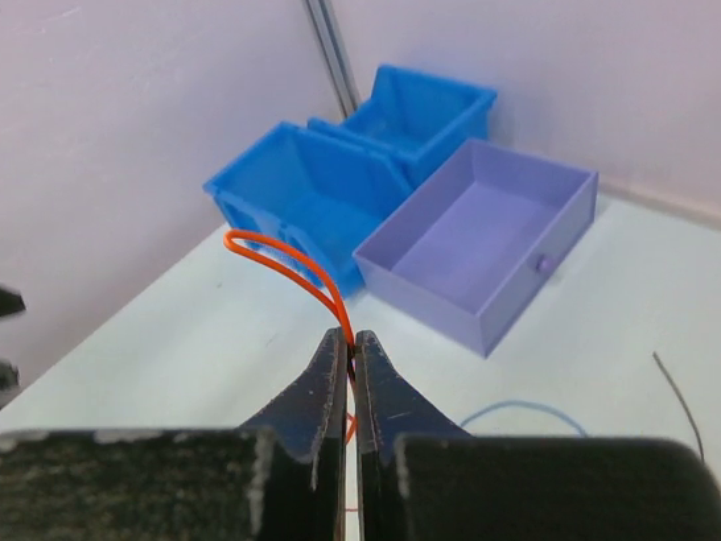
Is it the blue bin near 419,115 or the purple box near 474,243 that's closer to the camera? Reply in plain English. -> The nearer one is the purple box.
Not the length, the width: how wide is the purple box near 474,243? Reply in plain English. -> My estimate is 0.180 metres.
